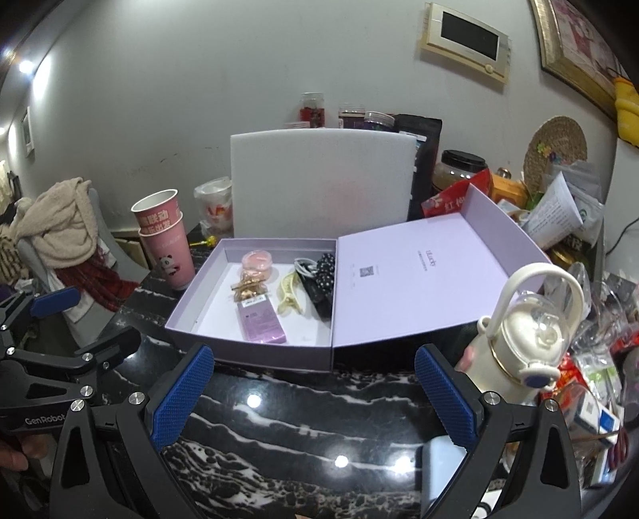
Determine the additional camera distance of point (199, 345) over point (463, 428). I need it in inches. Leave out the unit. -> 1.5
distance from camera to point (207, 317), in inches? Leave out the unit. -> 14.3
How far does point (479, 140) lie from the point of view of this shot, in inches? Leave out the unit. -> 17.8
